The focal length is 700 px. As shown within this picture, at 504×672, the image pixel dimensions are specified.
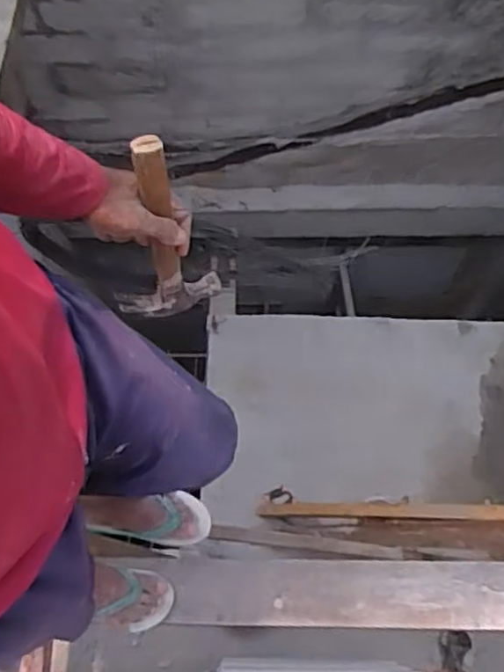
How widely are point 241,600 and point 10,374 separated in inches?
44.50

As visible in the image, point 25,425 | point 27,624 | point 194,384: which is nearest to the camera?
point 25,425

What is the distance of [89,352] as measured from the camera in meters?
0.674

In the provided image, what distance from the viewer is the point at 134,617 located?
4.414 feet

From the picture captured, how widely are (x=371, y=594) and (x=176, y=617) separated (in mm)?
374

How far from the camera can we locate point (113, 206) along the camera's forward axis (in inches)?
26.24

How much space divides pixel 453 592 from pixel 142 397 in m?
0.898

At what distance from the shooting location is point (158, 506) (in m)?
1.285

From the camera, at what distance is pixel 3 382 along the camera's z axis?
362 millimetres

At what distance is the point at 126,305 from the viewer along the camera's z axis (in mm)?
817

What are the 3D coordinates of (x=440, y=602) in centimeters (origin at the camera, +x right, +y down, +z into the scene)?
(34.8, 49.3, 136.1)

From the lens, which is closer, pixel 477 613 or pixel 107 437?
pixel 107 437

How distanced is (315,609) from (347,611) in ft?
0.198

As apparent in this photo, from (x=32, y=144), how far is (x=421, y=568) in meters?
1.144

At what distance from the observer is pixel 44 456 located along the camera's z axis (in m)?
0.434

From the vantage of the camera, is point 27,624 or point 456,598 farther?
point 456,598

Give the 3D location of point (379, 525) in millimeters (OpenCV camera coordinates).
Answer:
(450, 670, 2573)

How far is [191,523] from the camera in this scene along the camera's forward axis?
1385mm

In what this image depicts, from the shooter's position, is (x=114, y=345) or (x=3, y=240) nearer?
(x=3, y=240)

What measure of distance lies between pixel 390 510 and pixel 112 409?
81.75 inches

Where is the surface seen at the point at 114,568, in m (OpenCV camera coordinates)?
(-0.266, 0.446, 1.374)

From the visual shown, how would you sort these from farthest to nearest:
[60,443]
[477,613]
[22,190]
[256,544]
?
[256,544] → [477,613] → [22,190] → [60,443]

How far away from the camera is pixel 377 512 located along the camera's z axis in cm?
274.2
